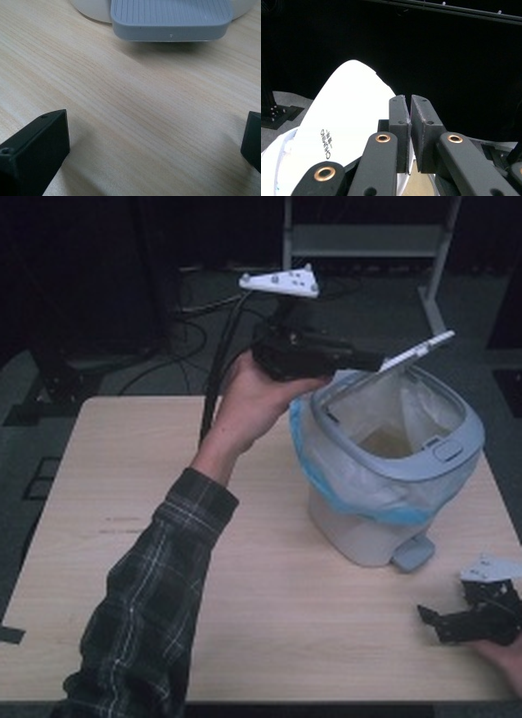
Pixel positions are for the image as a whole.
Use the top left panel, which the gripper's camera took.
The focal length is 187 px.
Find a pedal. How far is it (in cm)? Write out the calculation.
Location: (171, 19)
Edges: (111, 21), (230, 21)
Apparent span = 230 - 111 = 119 px
Actual span ~ 6.2 cm
Distance from the camera = focal length * actual span / apparent span = 187 * 6.2 / 119 = 9.7 cm
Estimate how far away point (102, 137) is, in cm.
10.2
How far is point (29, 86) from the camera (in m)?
0.117
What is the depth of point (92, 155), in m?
0.098
